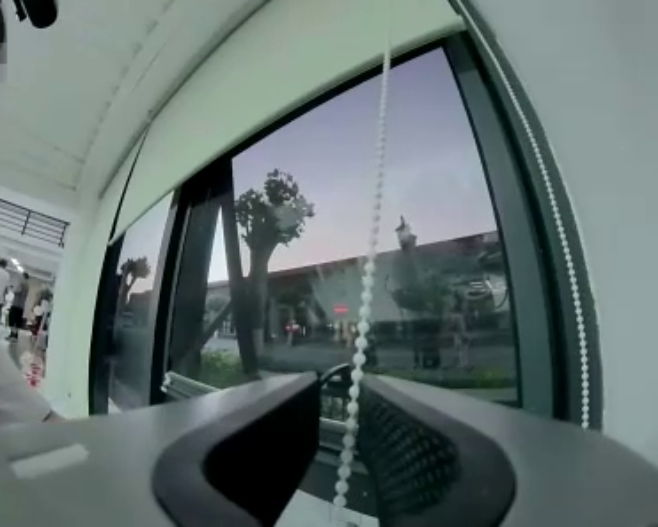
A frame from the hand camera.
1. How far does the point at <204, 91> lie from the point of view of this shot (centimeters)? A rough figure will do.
89 centimetres
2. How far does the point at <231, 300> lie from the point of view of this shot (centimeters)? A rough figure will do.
57 centimetres
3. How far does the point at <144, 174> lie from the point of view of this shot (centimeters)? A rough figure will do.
107 centimetres
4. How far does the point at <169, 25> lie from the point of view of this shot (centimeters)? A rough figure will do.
96 centimetres
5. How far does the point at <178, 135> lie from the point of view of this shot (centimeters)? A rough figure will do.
90 centimetres
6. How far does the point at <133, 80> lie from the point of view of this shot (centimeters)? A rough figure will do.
125 centimetres
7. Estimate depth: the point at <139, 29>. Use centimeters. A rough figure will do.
109 centimetres
